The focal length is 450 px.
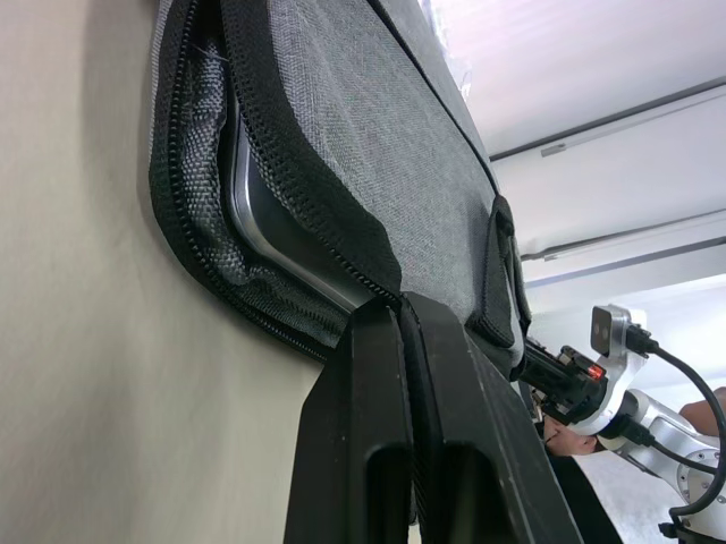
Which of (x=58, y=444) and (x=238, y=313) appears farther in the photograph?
(x=238, y=313)

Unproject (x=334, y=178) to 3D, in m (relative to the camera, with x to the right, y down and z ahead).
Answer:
(-0.005, -0.019, 0.087)

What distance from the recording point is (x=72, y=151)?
0.277 feet

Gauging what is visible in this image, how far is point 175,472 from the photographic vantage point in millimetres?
90

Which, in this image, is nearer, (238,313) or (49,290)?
(49,290)

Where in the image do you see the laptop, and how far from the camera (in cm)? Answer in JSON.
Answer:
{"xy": [255, 221], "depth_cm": 9.3}

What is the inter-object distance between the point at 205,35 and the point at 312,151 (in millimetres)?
35

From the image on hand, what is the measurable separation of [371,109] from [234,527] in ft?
0.384

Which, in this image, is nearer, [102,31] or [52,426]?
[52,426]

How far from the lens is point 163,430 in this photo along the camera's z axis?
9.0cm

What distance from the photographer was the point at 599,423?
0.365m

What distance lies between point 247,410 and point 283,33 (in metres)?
0.088

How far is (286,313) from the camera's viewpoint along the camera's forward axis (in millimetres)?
117

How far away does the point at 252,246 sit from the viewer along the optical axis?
96mm

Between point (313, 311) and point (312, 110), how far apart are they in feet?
0.163

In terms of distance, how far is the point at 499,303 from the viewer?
213 millimetres

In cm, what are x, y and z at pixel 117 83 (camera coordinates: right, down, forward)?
(-5.3, -4.2, 9.7)

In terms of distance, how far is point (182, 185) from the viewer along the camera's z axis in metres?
0.091
